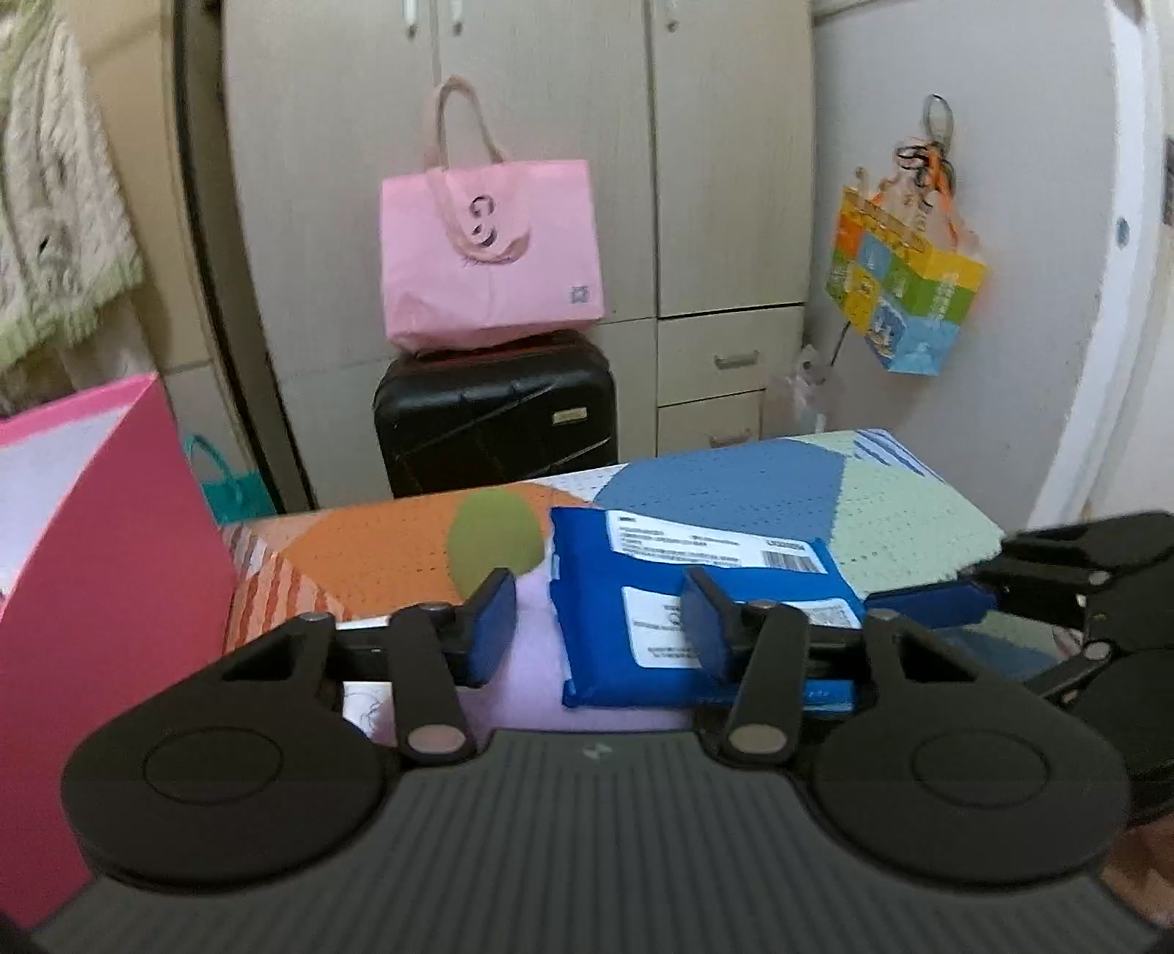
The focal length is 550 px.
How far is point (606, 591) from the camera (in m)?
0.158
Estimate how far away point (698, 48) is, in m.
0.748
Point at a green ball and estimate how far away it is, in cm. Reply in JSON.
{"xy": [495, 528], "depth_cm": 21.8}
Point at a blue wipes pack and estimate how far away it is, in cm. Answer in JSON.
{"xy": [617, 568], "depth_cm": 16.7}
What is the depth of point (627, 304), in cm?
96.3
